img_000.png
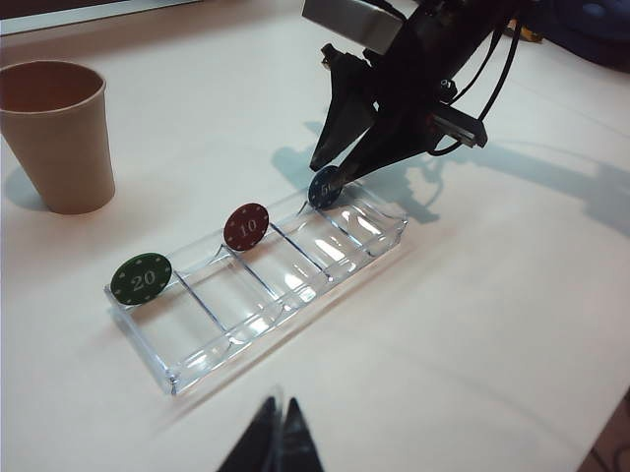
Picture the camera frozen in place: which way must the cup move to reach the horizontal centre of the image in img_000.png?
right
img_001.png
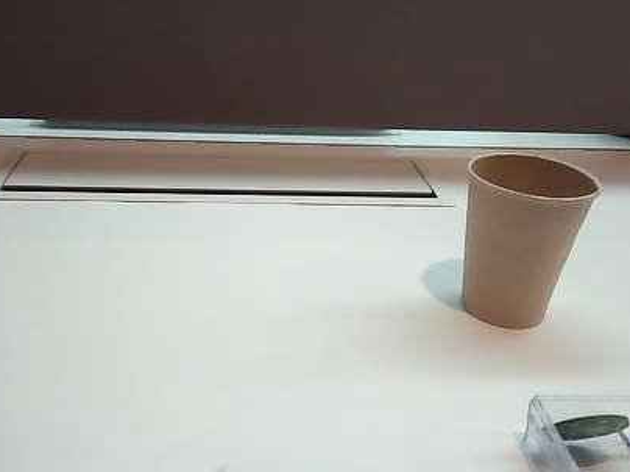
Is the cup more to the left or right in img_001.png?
right
